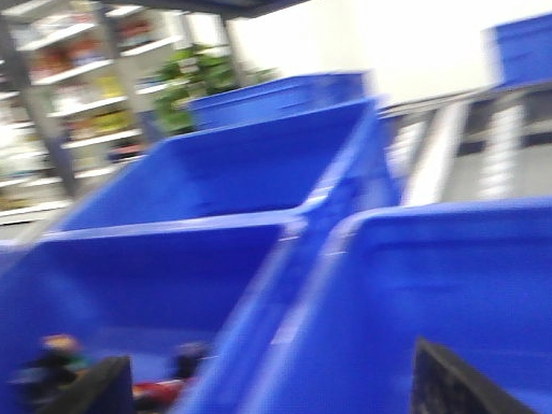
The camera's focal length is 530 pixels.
How much does the wrist need to advance for the fingertips to be even with the blue bin at (503, 282)?
Around 314 millimeters

left/right distance from the fingertips to the blue bin at (503, 282)
198 millimeters to the right

